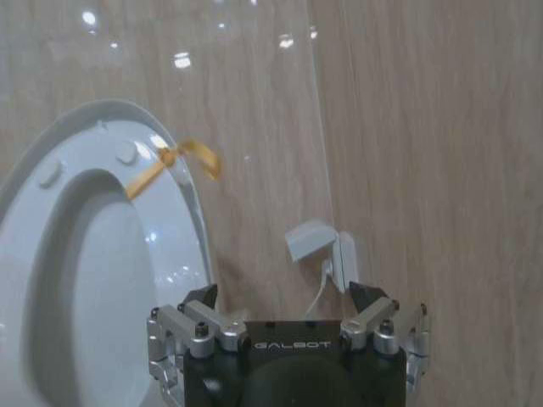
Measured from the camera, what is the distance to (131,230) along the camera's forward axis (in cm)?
48.4

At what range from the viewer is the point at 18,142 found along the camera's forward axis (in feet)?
2.342

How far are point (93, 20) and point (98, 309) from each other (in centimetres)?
57.3

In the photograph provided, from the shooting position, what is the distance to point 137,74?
72.4 cm

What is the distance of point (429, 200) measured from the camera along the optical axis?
34.0 cm

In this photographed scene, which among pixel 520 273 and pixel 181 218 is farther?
pixel 181 218

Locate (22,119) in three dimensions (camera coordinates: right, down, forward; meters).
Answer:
(-0.654, -0.168, 0.712)

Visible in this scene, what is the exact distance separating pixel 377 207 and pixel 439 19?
0.249m

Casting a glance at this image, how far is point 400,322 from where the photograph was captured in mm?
146

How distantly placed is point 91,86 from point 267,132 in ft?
1.548

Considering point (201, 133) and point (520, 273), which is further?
point (201, 133)

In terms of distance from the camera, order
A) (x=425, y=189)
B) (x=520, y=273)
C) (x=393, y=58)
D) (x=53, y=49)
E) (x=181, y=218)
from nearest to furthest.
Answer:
(x=520, y=273) → (x=425, y=189) → (x=393, y=58) → (x=181, y=218) → (x=53, y=49)

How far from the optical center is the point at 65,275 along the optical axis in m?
0.468

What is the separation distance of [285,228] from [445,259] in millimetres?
481

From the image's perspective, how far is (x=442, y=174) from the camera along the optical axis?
31.3 centimetres

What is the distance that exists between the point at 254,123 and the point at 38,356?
57.4cm

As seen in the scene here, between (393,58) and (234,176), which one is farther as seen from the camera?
(234,176)

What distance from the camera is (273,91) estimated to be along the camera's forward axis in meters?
0.753

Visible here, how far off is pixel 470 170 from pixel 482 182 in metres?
0.017

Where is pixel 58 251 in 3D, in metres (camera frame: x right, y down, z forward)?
(-0.362, 0.057, 0.460)

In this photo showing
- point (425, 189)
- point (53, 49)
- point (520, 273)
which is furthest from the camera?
point (53, 49)

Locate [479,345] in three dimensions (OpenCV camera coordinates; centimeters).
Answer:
(21.7, 11.0, 28.5)

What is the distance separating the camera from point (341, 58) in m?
0.565
